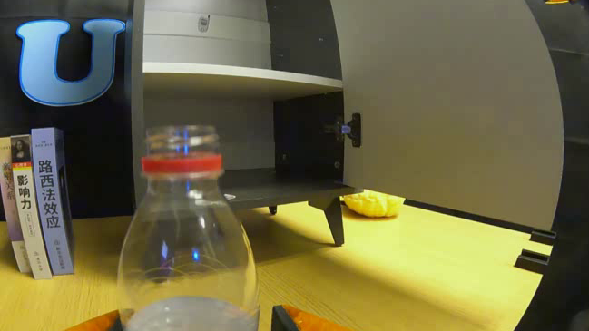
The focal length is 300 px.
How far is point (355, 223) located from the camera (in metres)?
0.70

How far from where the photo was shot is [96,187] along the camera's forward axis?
62.6 centimetres

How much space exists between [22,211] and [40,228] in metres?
0.04

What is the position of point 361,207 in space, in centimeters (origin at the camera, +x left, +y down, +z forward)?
(-17.6, 11.6, 72.7)

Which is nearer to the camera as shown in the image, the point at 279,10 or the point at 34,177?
the point at 34,177

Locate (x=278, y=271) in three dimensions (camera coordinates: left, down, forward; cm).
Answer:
(1.7, 18.9, 43.3)

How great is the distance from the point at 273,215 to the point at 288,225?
0.08 meters

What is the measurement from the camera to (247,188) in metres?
0.47

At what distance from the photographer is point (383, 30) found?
40.4cm

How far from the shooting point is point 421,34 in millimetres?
352

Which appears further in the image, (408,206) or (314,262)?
(408,206)

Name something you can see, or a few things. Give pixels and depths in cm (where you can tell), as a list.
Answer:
- cabinet (203,44): 59.8 cm
- bottle (190,281)

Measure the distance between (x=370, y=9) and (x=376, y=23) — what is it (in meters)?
0.03

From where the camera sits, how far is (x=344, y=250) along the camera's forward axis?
53.2 cm

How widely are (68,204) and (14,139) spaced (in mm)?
210

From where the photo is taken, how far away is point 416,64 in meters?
0.37

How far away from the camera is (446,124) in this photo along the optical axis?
0.35m

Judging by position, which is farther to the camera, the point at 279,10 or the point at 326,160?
the point at 279,10
